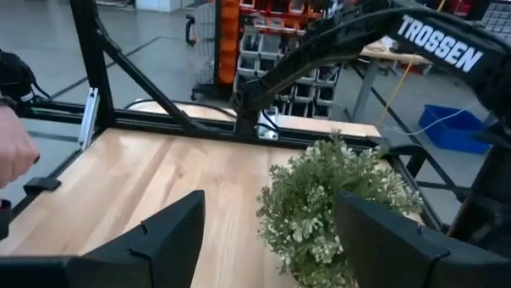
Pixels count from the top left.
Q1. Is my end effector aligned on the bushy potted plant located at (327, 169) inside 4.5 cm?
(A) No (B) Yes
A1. (A) No

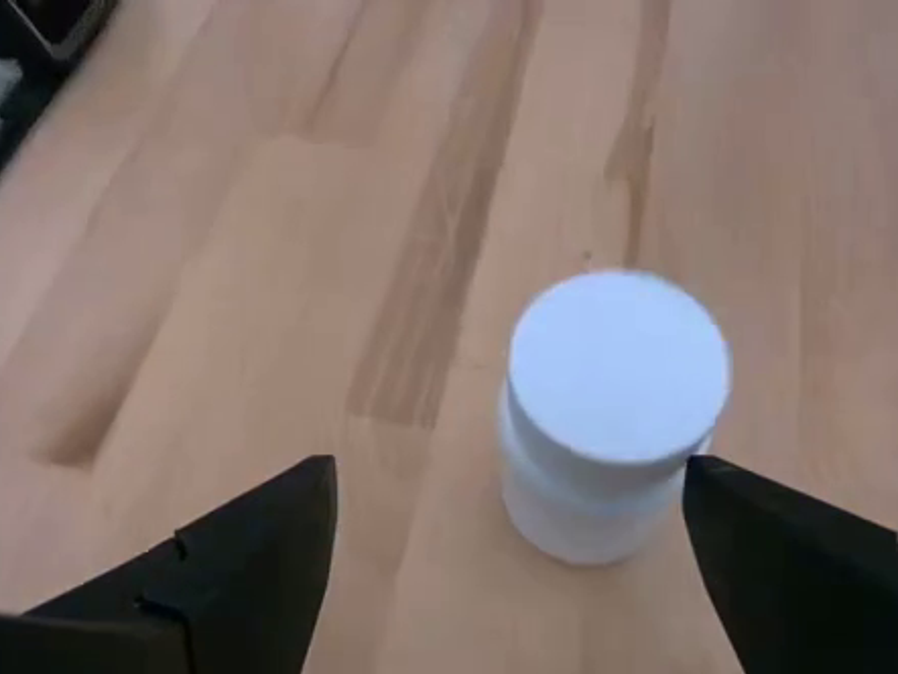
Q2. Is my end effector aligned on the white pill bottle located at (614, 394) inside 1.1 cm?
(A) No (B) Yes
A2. (A) No

